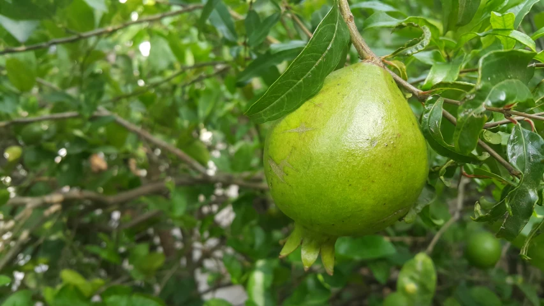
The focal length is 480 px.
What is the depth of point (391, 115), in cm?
22.2
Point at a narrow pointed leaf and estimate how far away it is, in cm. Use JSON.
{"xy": [436, 134], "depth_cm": 21.6}
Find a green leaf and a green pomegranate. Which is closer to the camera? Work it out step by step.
Green leaf: at (484, 85), depth ~ 18.3 cm
Green pomegranate: at (346, 161), depth ~ 21.4 cm
Comparison: 18.3 < 21.4
Answer: green leaf
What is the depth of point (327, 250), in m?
0.263
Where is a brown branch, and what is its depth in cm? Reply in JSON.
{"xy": [136, 192], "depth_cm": 50.9}
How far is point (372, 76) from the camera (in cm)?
22.9
